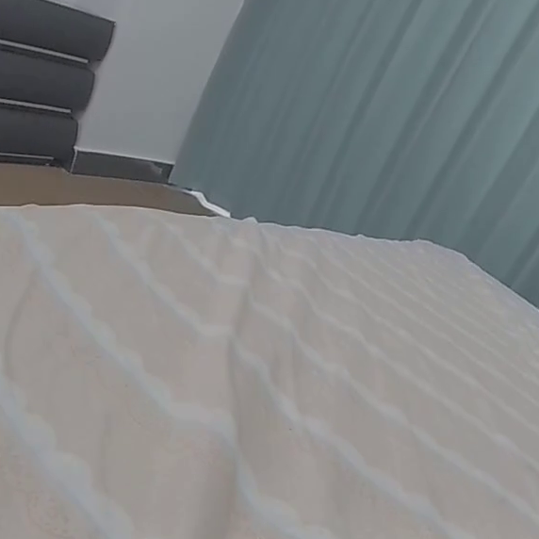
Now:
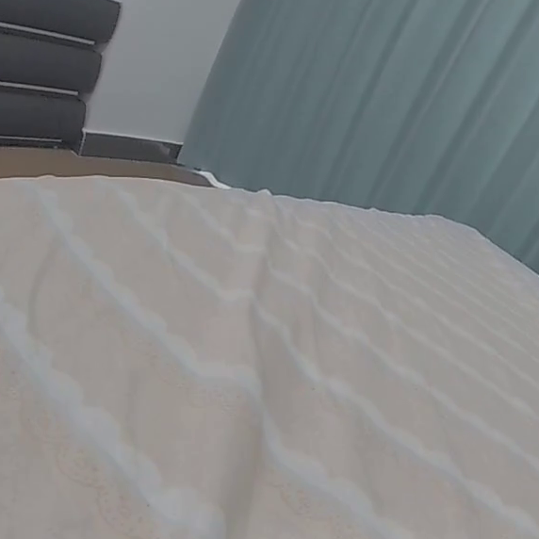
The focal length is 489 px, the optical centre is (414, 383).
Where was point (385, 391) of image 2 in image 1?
[365, 430]
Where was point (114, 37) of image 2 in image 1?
[107, 55]
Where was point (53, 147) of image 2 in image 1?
[44, 164]
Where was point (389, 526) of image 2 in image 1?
out of view
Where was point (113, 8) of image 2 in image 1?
[107, 27]
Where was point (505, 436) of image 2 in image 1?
[487, 473]
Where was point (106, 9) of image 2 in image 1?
[99, 28]
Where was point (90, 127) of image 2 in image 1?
[82, 145]
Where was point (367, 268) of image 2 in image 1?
[351, 297]
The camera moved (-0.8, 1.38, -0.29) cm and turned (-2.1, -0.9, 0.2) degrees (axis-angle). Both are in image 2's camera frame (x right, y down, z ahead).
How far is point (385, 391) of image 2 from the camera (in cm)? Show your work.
In image 1: (365, 430)
Lens distortion: small
With the camera's turn undone = (365, 430) rotated by (2.1, 0.9, -0.2) degrees = (373, 412)
Parallax in y = 412 − 391 = 21 px
Pixels from centre = 412 − 383 = 29 px
Depth = (focal length × move down − pixels from centre × move ahead) ÷ parallax = (489 × 1.38 − 29 × (-0.29)) ÷ 21 = (674.82 − (-8.41)) ÷ 21 = 683.23 ÷ 21 = 32.5 cm
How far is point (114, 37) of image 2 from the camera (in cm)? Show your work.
In image 1: (107, 55)
Lens distortion: too large to triangulate
Estimated depth ≈ 127.9 cm
